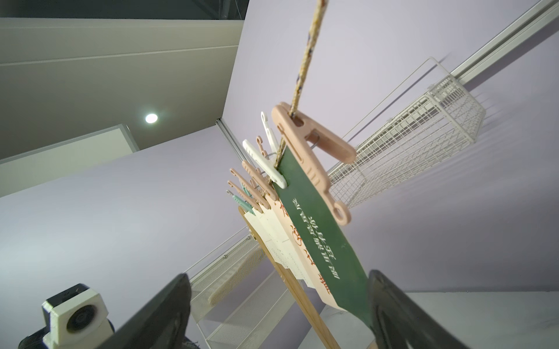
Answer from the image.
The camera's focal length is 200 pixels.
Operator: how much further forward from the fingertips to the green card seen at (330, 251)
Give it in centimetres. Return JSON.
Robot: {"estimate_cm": 4.5}
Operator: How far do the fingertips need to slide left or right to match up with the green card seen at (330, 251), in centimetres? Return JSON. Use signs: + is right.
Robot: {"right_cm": 4.1}
